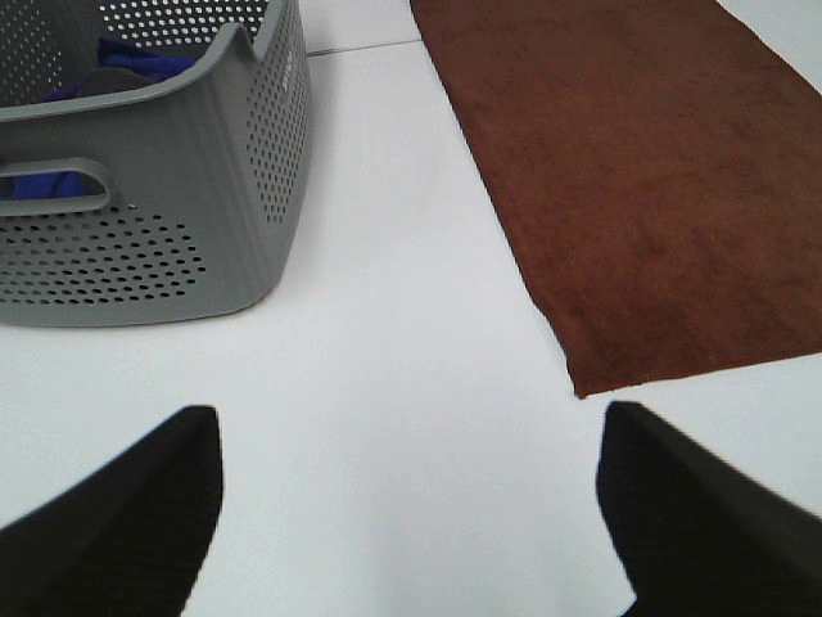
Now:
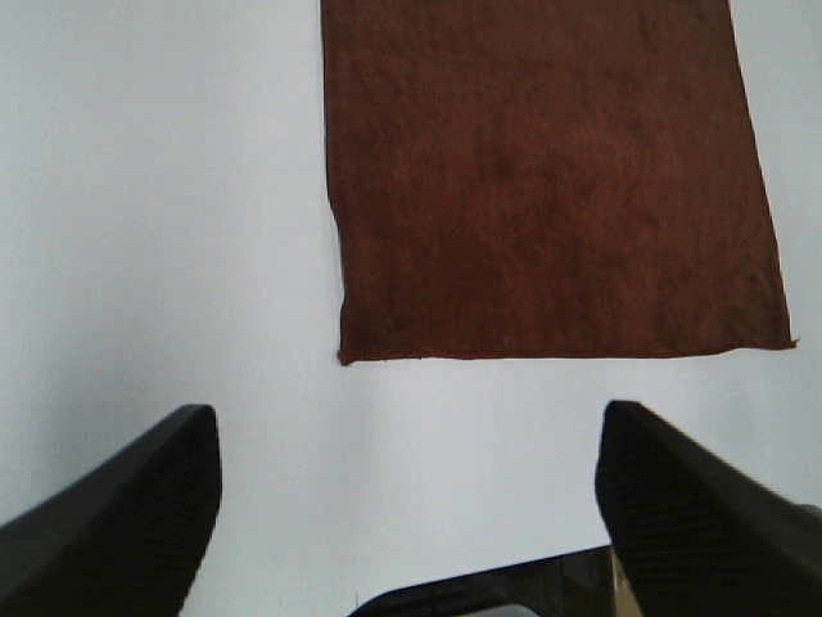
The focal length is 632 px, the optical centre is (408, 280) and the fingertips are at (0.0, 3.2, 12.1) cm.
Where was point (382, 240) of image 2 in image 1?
[580, 316]
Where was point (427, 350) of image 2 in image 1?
[644, 377]
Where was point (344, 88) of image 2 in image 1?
[522, 240]
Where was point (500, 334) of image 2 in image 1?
[704, 355]
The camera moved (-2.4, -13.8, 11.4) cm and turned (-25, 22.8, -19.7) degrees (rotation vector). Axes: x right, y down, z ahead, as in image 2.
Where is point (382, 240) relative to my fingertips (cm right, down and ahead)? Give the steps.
In image 1: (580, 316)
Lens distortion: small
Corrected for the turn = (580, 316) rotated by (25, -22.8, 19.7) degrees = (354, 48)
Parallax in y = 48 - 240 = -192 px
Pixels from centre = 48 - 280 = -232 px
Depth = (focal length * move down - pixels from centre * move ahead) / parallax = (632 * (-13.8) - (-232) * 11.4) / (-192) = (-8721.6 - (-2644.8)) / (-192) = -6076.8 / (-192) = 31.7 cm
Right of the camera = (x - centre x) * depth / focal length = (382 - 408) * 31.7 / 632 = -1.3 cm
Down from the camera = (y - centre y) * depth / focal length = (240 - 280) * 31.7 / 632 = -2.0 cm
Offset = (right, down, depth) - fingertips = (-1.3, -2.0, 31.7) - (0.0, 3.2, 12.1) = (-1.3, -5.2, 19.6) cm
Between the fingers? no
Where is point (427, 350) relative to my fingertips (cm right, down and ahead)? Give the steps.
In image 1: (644, 377)
Lens distortion: small
Corrected for the turn = (644, 377) rotated by (25, -22.8, 19.7) degrees = (388, 129)
Parallax in y = 129 - 350 = -221 px
Pixels from centre = 129 - 280 = -151 px
Depth = (focal length * move down - pixels from centre * move ahead) / parallax = (632 * (-13.8) - (-151) * 11.4) / (-221) = (-8721.6 - (-1721.4)) / (-221) = -7000.2 / (-221) = 31.7 cm
Right of the camera = (x - centre x) * depth / focal length = (427 - 408) * 31.7 / 632 = 1.0 cm
Down from the camera = (y - centre y) * depth / focal length = (350 - 280) * 31.7 / 632 = 3.5 cm
Offset = (right, down, depth) - fingertips = (1.0, 3.5, 31.7) - (0.0, 3.2, 12.1) = (1.0, 0.3, 19.6) cm
Between the fingers? no
